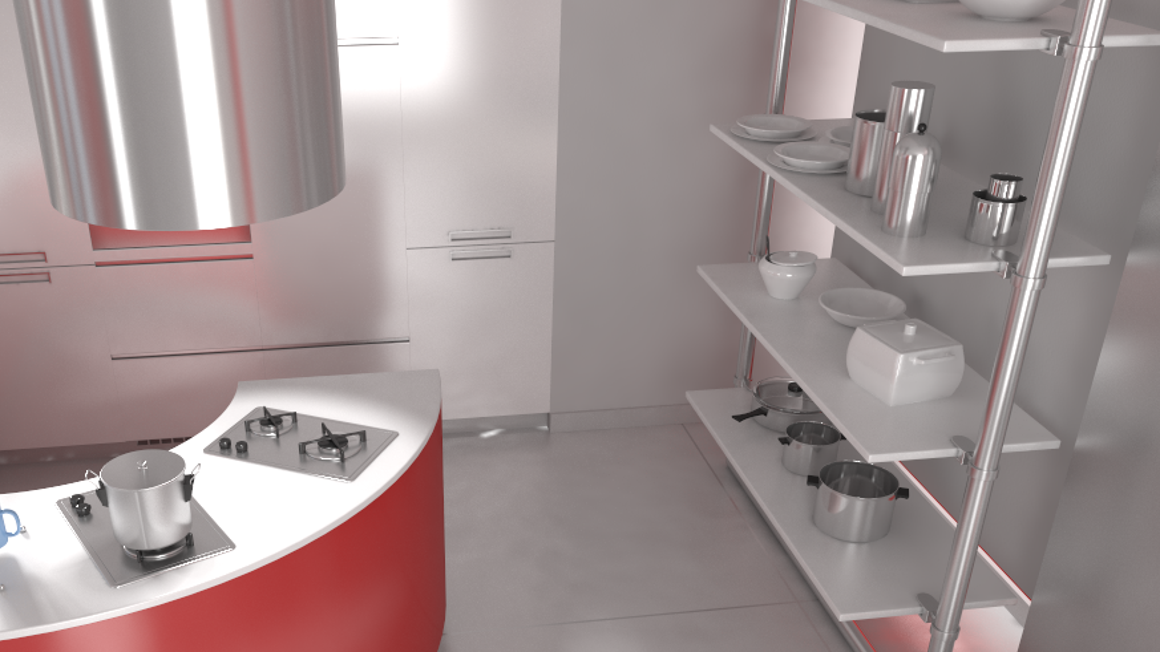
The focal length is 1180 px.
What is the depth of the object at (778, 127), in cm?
391.5
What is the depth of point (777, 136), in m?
3.915
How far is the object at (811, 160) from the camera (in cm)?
359.3
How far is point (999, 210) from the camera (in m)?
2.869
